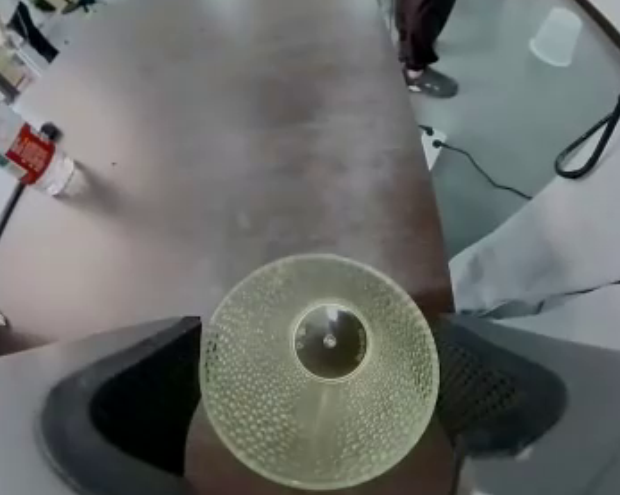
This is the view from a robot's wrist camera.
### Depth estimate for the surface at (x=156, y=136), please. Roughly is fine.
Depth: 10 inches.

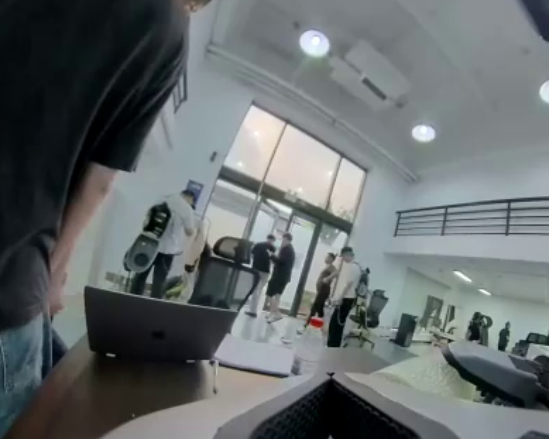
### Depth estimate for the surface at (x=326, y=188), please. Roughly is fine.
Depth: 194 inches.

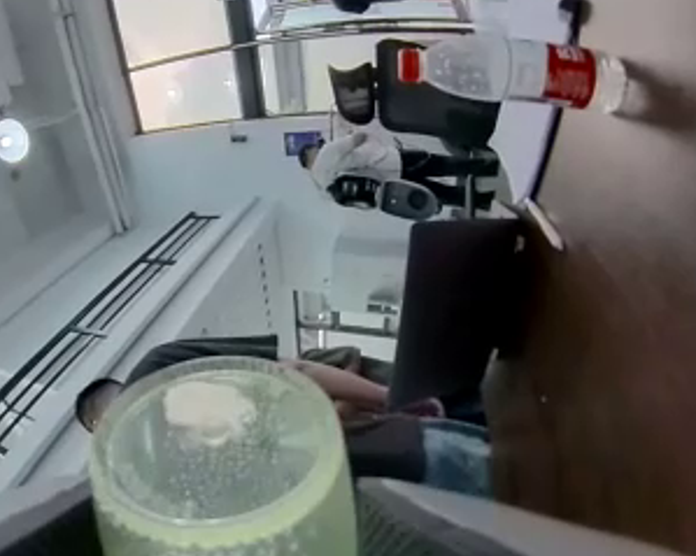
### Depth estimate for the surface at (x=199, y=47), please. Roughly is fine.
Depth: 137 inches.

